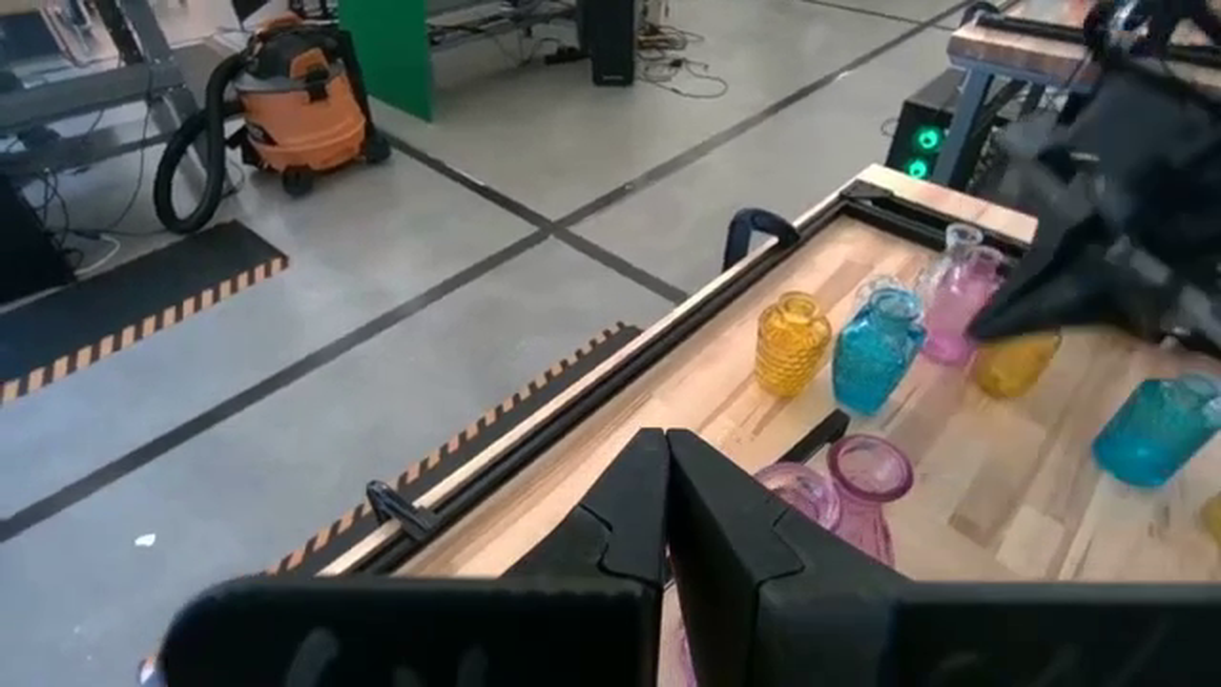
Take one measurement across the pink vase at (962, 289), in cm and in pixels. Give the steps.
Actual size ≈ 13.1 cm
Endpoints: (936, 361), (979, 247)
Size in the image = sqrt((979 - 936)^2 + (361 - 247)^2) = 122 px
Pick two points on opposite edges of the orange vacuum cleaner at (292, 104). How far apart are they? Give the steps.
Actual size ≈ 84.4 cm
Endpoints: (166, 149), (361, 81)
Size in the image = sqrt((361 - 166)^2 + (149 - 81)^2) = 207 px
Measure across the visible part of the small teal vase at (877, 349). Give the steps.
Actual size ≈ 6.7 cm
Endpoints: (845, 328), (907, 369)
Size in the image = sqrt((907 - 845)^2 + (369 - 328)^2) = 74 px
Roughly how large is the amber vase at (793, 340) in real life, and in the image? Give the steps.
Actual size ≈ 11.0 cm
Endpoints: (788, 396), (798, 292)
Size in the image = sqrt((798 - 788)^2 + (396 - 292)^2) = 104 px
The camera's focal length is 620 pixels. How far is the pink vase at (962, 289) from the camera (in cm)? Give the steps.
Depth = focal length * actual size / size in the image = 620 * 13.1 / 122 = 66.6 cm
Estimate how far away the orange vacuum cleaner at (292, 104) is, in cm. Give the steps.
Depth = focal length * actual size / size in the image = 620 * 84.4 / 207 = 252.8 cm
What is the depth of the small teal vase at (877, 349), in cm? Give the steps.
Depth = focal length * actual size / size in the image = 620 * 6.7 / 74 = 56.1 cm
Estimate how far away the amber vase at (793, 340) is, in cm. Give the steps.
Depth = focal length * actual size / size in the image = 620 * 11.0 / 104 = 65.6 cm
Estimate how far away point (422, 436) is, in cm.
172.3
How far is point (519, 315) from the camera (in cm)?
210.9
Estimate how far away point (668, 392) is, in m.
0.660
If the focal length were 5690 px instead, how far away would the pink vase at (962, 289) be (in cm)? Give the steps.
Depth = focal length * actual size / size in the image = 5690 * 13.1 / 122 = 611.0 cm
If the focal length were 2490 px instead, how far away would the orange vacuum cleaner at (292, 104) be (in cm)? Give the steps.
Depth = focal length * actual size / size in the image = 2490 * 84.4 / 207 = 1015.2 cm
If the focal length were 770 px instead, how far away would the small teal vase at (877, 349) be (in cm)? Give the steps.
Depth = focal length * actual size / size in the image = 770 * 6.7 / 74 = 69.7 cm
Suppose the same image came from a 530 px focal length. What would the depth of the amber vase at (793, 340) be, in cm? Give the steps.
Depth = focal length * actual size / size in the image = 530 * 11.0 / 104 = 56.1 cm
